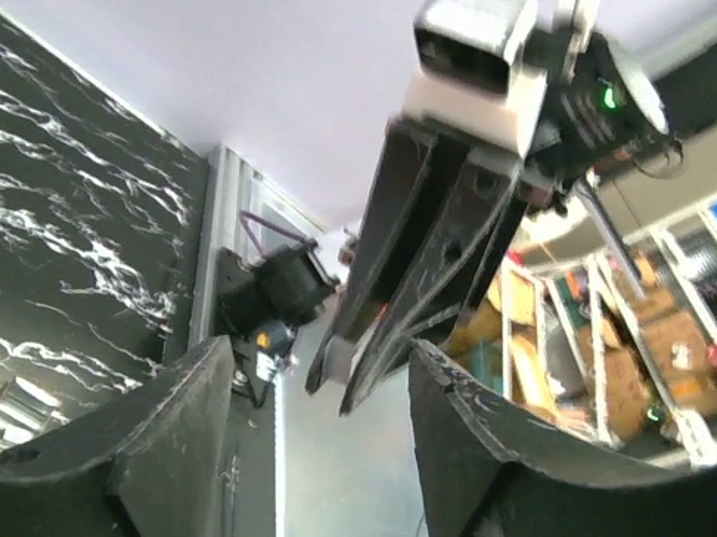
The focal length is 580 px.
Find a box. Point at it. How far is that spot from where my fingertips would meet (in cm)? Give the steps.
Where the fingertips would meet: pixel (314, 350), depth ≈ 14.9 cm
Box: pixel (676, 340), depth ≈ 317.4 cm
Ahead = object depth - fingertip depth = 317.4 - 14.9 = 302.5 cm
Right of the fingertips ≈ 197.4 cm
Down from the fingertips ≈ 34.1 cm
Distance = √(ahead² + right² + down²) = √(302.5² + 197.4² + 34.1²) = 362.8 cm
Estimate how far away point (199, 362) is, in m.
0.121
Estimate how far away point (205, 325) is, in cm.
65.5
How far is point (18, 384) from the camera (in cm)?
45.6
